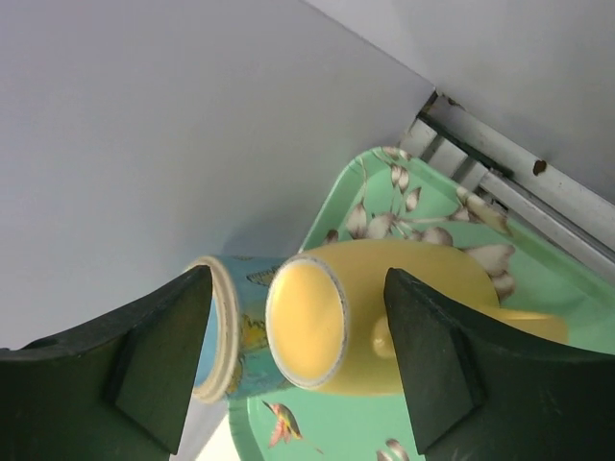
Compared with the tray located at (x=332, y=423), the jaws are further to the left in the image.
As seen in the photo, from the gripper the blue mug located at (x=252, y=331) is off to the left.
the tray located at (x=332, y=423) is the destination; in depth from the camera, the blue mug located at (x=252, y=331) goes farther
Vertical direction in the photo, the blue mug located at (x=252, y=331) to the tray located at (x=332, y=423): down.
